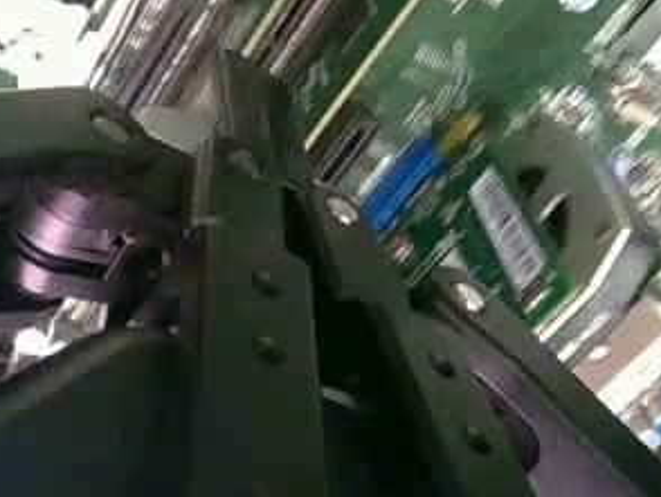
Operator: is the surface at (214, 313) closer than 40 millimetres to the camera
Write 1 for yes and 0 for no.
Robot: 0
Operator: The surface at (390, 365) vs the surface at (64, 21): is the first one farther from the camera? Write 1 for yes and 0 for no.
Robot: 0
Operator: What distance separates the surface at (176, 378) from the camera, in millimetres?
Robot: 84 millimetres
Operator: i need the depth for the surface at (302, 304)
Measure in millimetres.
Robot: 100 millimetres
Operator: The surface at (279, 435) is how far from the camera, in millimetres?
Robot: 78 millimetres
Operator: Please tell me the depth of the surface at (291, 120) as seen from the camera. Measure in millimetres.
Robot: 153 millimetres
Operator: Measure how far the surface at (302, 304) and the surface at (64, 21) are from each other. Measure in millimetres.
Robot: 116 millimetres
